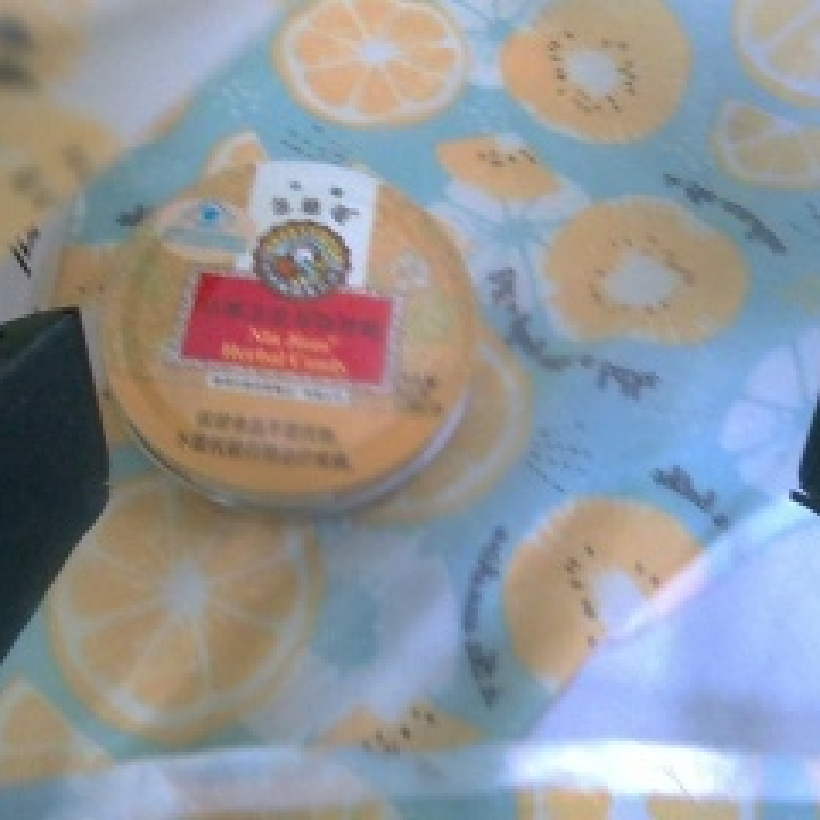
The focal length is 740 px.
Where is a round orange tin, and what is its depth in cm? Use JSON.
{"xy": [288, 353], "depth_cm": 13.8}
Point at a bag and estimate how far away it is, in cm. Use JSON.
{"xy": [708, 257], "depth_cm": 17.2}
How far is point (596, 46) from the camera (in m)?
0.201
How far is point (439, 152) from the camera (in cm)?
18.4
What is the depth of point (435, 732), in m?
0.135
